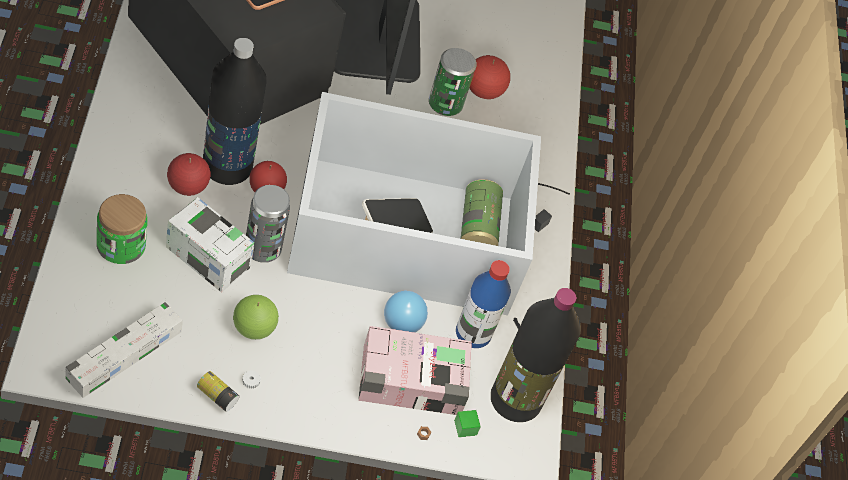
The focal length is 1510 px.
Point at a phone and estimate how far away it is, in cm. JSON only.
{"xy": [398, 213], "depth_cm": 256.6}
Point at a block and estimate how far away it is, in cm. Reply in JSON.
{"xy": [467, 423], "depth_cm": 238.2}
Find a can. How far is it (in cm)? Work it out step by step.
Location: (482, 212)
Opposite edges: (464, 209), (500, 213)
Size in pixels = sqrt((500 - 464)**2 + (213 - 209)**2) = 36 px
Actual size ~ 6.2 cm
Distance from the camera = focal length * actual size / size in pixels = 1510 * 6.2 / 36 = 260.1 cm
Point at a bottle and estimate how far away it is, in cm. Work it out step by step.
Location: (234, 115)
Opposite edges: (208, 108), (260, 114)
Size in pixels = sqrt((260 - 208)**2 + (114 - 108)**2) = 52 px
Actual size ~ 8.6 cm
Distance from the camera = focal length * actual size / size in pixels = 1510 * 8.6 / 52 = 249.7 cm
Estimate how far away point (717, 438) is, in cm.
255.3
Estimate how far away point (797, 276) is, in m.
2.318
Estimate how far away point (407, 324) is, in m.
2.442
